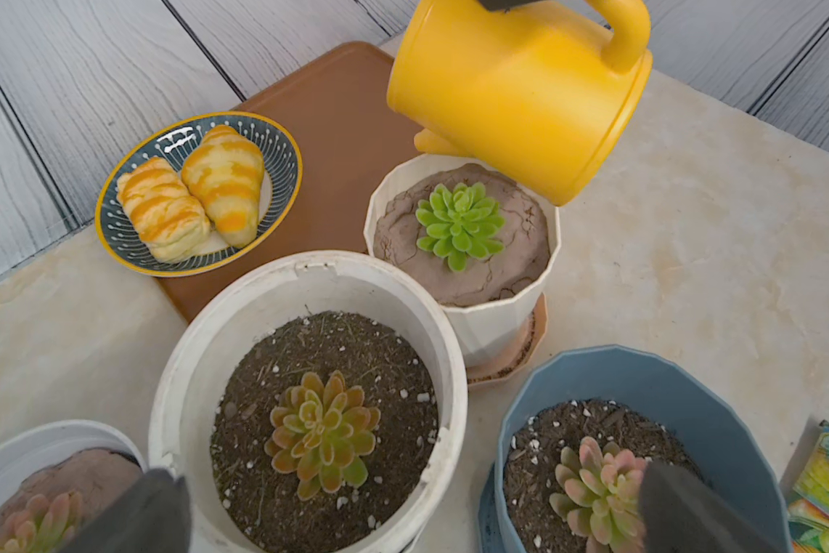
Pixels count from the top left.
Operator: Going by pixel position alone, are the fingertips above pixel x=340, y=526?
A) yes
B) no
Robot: A) yes
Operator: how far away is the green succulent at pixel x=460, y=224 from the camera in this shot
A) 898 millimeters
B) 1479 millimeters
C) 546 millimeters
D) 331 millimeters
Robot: D) 331 millimeters
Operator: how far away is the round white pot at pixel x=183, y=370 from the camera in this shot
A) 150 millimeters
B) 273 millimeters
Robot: B) 273 millimeters
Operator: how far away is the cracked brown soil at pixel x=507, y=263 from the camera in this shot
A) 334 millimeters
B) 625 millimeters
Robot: A) 334 millimeters
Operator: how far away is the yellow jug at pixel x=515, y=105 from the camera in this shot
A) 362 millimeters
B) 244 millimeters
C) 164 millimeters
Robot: B) 244 millimeters
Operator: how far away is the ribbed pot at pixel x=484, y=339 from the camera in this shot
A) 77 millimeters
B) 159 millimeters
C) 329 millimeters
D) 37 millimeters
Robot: C) 329 millimeters
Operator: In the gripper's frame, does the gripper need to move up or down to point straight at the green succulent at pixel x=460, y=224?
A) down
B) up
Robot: A) down
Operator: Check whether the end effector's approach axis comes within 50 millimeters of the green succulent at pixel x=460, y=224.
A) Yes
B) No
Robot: B) No
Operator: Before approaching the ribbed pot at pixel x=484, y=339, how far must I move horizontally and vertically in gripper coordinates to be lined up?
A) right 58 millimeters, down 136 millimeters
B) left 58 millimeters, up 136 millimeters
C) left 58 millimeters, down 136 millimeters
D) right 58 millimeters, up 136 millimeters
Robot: A) right 58 millimeters, down 136 millimeters
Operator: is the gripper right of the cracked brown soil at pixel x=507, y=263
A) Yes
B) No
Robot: B) No
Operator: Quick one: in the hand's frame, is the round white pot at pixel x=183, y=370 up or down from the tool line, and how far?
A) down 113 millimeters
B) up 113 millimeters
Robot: A) down 113 millimeters
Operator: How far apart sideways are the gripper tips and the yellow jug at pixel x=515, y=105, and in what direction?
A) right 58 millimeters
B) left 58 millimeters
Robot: A) right 58 millimeters
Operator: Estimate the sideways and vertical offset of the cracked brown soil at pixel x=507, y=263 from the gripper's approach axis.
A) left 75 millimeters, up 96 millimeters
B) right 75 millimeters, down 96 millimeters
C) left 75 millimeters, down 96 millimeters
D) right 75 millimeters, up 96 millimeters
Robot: B) right 75 millimeters, down 96 millimeters
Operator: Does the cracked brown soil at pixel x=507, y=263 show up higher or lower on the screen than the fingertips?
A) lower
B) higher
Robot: B) higher
